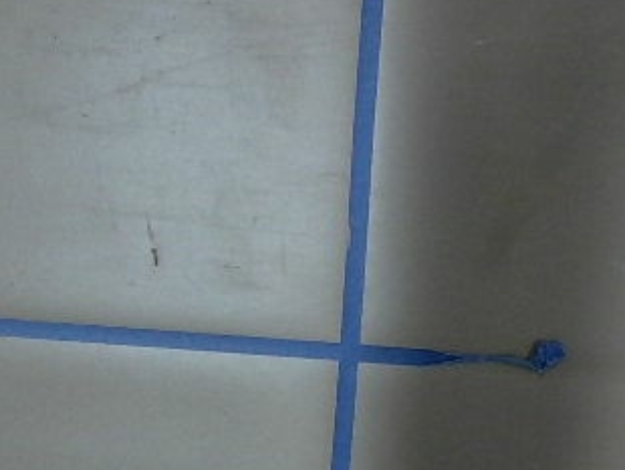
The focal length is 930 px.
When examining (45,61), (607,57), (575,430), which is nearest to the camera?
(607,57)

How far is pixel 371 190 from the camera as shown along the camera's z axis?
1.515ft

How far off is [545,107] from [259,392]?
0.691ft

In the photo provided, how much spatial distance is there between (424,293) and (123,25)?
19.8 centimetres

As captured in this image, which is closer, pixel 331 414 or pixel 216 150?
pixel 216 150

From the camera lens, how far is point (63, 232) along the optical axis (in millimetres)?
487

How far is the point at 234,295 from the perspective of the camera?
48.8 centimetres

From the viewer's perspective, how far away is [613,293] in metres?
0.466

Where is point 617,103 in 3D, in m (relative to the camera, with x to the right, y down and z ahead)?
(0.146, -0.063, 0.434)

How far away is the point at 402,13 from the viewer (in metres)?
0.431

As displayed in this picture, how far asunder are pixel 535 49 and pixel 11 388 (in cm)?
32.6

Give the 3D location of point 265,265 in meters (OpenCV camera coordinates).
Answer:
(-0.024, 0.015, 0.481)

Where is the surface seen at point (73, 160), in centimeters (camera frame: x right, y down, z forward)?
(-11.8, -3.7, 47.3)

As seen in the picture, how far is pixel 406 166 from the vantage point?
45.6cm

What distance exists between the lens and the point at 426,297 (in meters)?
0.477

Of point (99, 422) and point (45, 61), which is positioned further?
point (99, 422)

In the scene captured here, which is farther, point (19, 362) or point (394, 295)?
point (19, 362)

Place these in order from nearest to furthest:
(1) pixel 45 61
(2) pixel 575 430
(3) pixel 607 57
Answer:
1. (3) pixel 607 57
2. (1) pixel 45 61
3. (2) pixel 575 430

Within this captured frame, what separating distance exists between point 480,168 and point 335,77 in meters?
0.084

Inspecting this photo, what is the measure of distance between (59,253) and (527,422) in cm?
25.8

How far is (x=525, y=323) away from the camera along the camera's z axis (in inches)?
18.74

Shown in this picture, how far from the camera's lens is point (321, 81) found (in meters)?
0.446

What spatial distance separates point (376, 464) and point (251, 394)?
78 millimetres
